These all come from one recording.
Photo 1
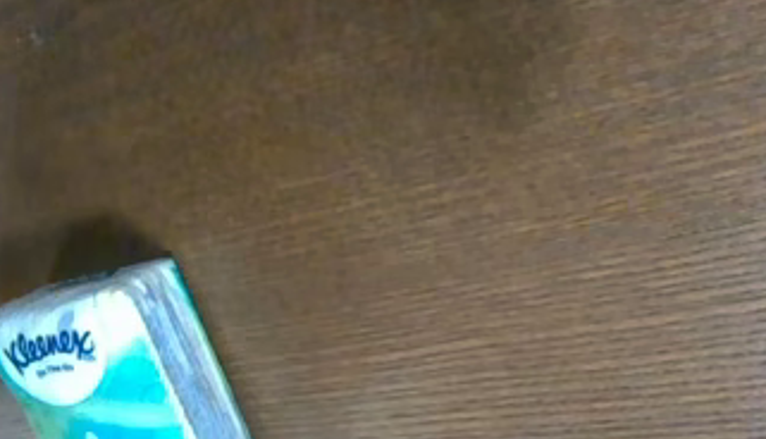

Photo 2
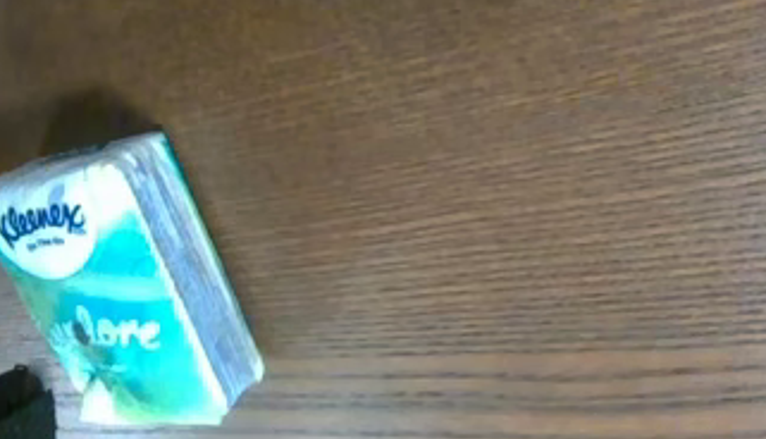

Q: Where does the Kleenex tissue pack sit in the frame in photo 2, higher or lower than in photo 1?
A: higher
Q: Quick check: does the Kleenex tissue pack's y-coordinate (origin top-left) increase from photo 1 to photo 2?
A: no
